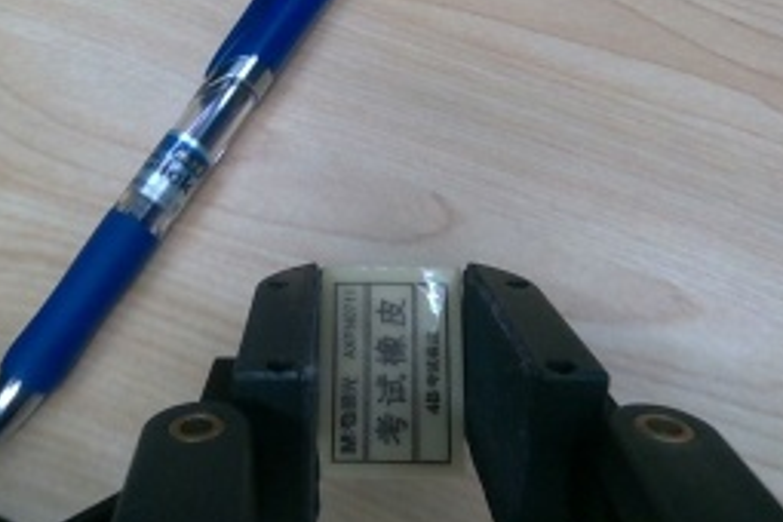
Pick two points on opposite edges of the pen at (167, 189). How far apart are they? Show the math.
Actual size ~ 1.2 cm
Edge pixels: (138, 169), (186, 202)
Size in the image = sqrt((186 - 138)**2 + (202 - 169)**2) = 58 px
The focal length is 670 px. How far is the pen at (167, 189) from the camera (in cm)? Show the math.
Distance = focal length * actual size / size in the image = 670 * 1.2 / 58 = 13.9 cm
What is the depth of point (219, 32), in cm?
15.6
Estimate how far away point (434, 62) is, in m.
0.150
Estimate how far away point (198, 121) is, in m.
0.139
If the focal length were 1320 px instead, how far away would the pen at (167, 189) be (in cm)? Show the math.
Distance = focal length * actual size / size in the image = 1320 * 1.2 / 58 = 27.3 cm
